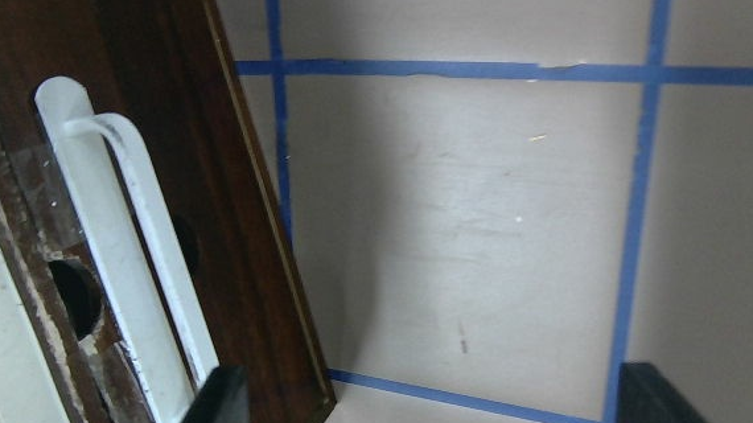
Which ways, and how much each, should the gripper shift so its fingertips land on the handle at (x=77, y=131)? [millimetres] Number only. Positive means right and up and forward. [-157, 56, 137]
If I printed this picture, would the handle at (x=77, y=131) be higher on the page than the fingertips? yes
